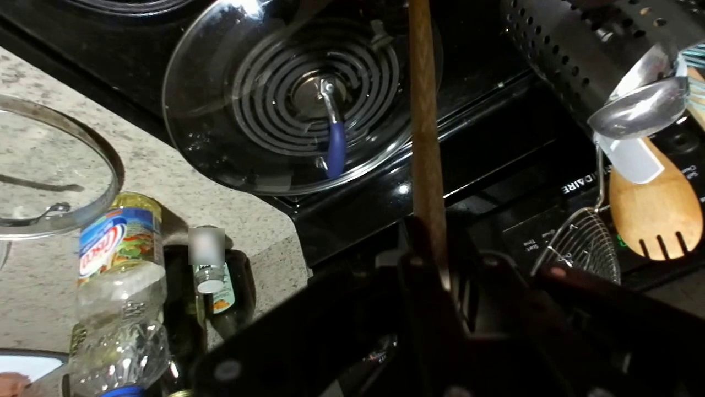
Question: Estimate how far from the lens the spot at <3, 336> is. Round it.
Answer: 0.77 meters

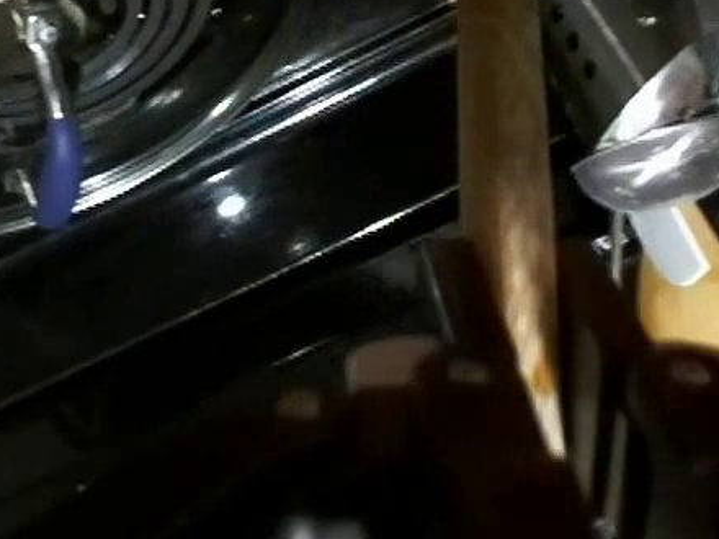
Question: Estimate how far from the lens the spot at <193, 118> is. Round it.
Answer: 0.66 meters

